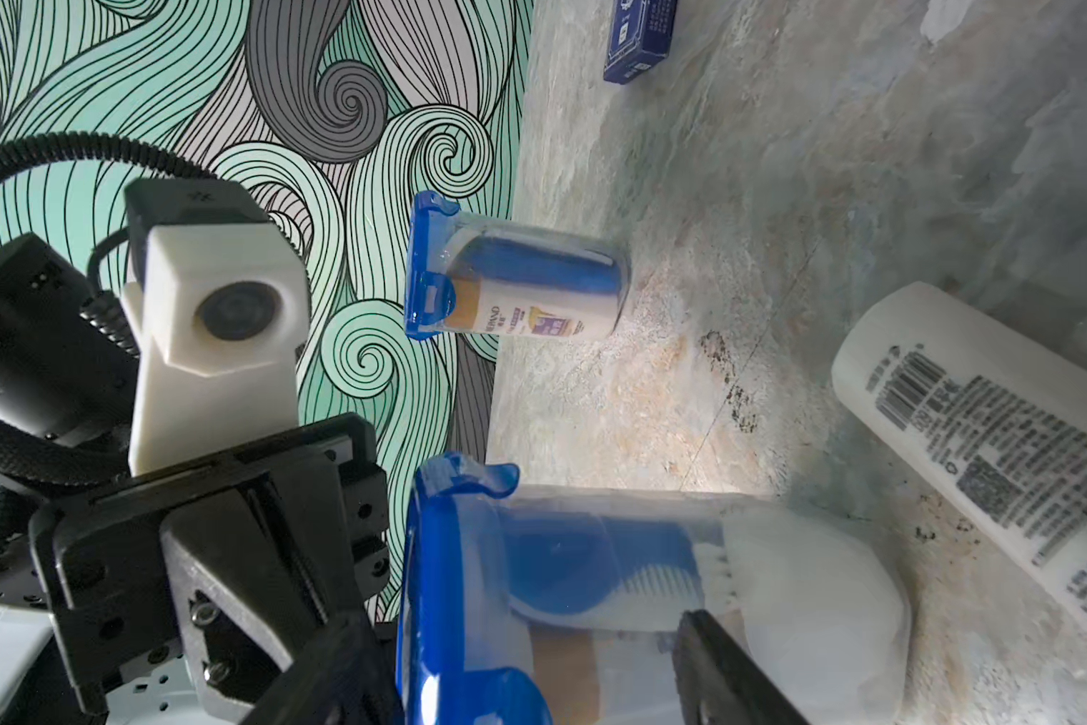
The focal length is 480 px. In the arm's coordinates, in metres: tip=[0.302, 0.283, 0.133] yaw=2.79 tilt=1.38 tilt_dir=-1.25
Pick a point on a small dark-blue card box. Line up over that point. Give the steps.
Small dark-blue card box: pixel (644, 13)
Where the gripper would land: (977, 629)
Gap right in the picture ≈ -0.058 m
Gap up in the picture ≈ 0.314 m
Picture right, in the arm's axes = (cos(yaw), sin(yaw)) = (cos(2.79), sin(2.79)) = (-0.939, 0.344)
Picture up, in the arm's axes = (-sin(yaw), cos(yaw)) = (-0.344, -0.939)
Move = gap right · picture right + gap up · picture up = -0.058 · (-0.939, 0.344) + 0.314 · (-0.344, -0.939) = (-0.054, -0.315) m
Goal = tip + move = (0.302, 0.283) + (-0.054, -0.315) = (0.248, -0.032) m
Length of the move = √((-0.054)² + (-0.315)²) = 0.320 m
Already lined up (within 0.02 m)? 0.320 ≥ 0.02, so no
